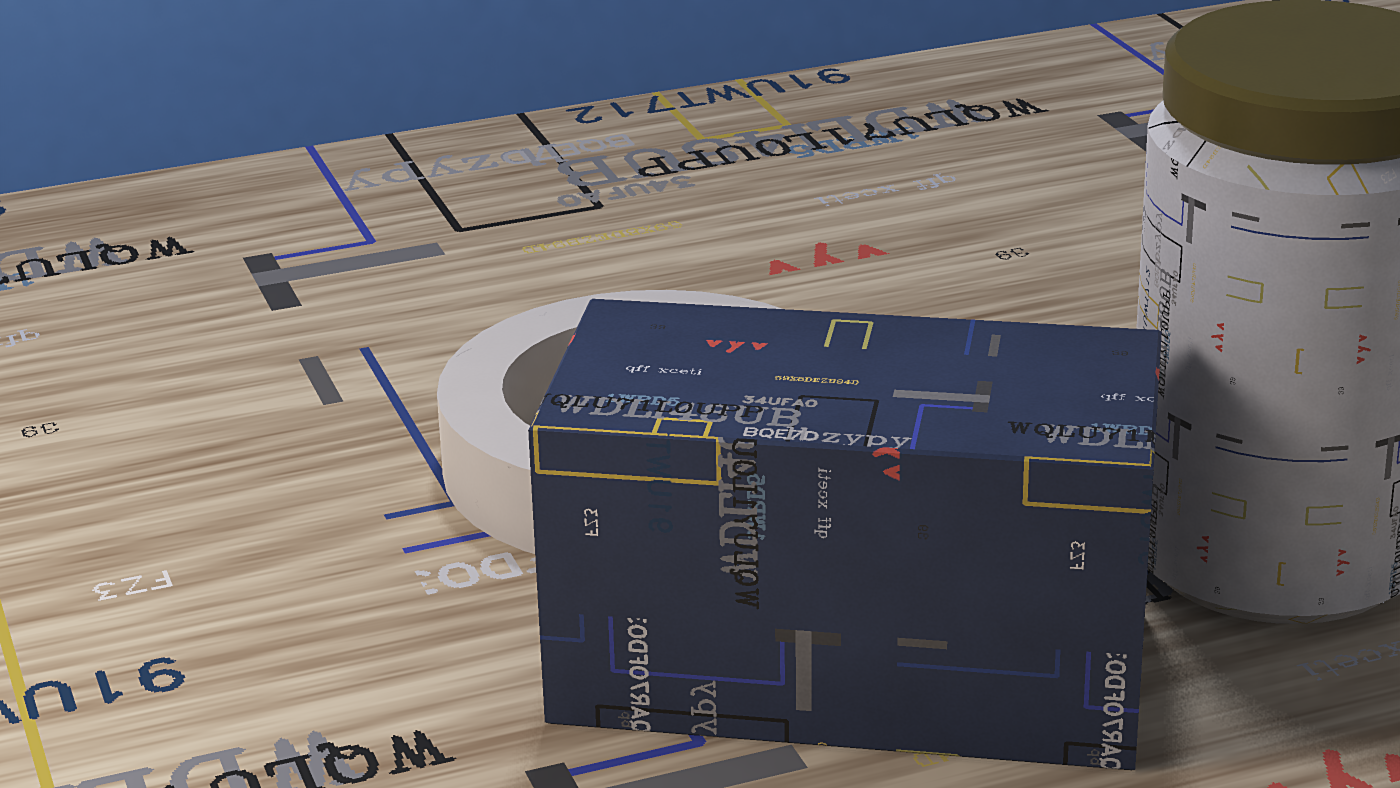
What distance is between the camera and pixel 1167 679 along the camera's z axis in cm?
64.9

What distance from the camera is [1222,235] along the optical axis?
2.050ft

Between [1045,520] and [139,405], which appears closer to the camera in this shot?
[1045,520]

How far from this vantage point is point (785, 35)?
109.8cm

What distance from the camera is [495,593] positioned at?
689 millimetres

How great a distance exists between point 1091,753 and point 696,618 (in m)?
0.091

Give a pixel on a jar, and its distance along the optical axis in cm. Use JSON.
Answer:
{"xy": [1276, 310], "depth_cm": 62.6}

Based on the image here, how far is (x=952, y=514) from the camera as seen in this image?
1.950ft

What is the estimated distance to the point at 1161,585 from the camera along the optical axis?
0.685 metres

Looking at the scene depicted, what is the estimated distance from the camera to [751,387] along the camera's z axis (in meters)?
0.616

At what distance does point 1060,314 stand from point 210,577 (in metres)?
0.265

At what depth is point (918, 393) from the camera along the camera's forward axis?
2.008ft

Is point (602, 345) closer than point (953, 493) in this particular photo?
No

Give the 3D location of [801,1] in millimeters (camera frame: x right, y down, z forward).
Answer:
(39, -152, 1094)

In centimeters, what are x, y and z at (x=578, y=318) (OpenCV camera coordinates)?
(-3.3, -2.1, 76.8)

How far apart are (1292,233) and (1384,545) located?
8.6cm

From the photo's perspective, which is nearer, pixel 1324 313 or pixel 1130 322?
pixel 1324 313
